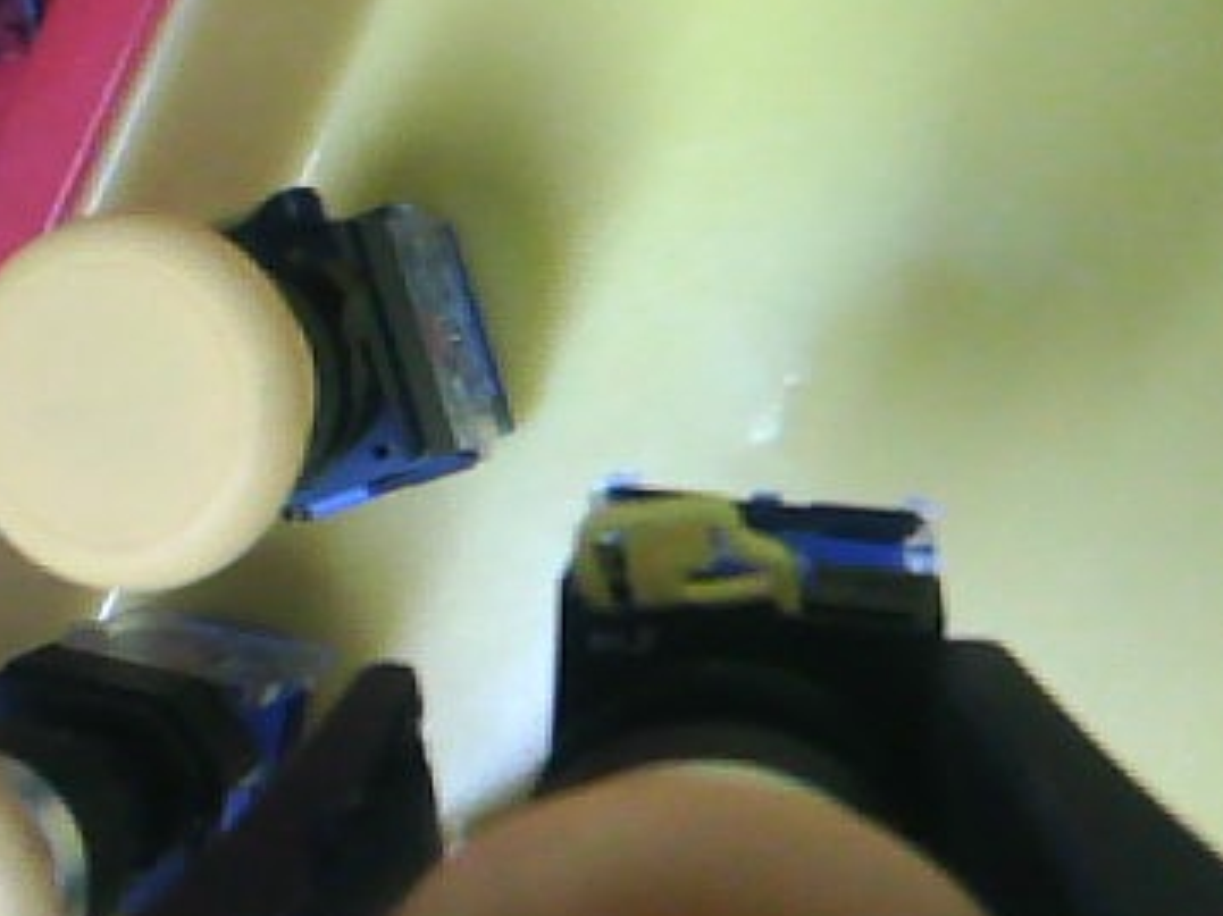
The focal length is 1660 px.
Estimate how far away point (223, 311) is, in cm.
16.4
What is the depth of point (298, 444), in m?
0.168
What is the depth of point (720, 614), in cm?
11.0
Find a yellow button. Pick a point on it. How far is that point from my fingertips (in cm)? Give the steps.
Where the fingertips would meet: pixel (697, 784), depth ≈ 11.7 cm
Yellow button: pixel (134, 366), depth ≈ 16.4 cm
Ahead = object depth − fingertip depth = 16.4 − 11.7 = 4.7 cm
Right of the fingertips ≈ -5.5 cm
Down from the fingertips ≈ -2.8 cm
Distance = √(ahead² + right² + down²) = √(4.7² + (-5.5)² + (-2.8)²) = 7.8 cm
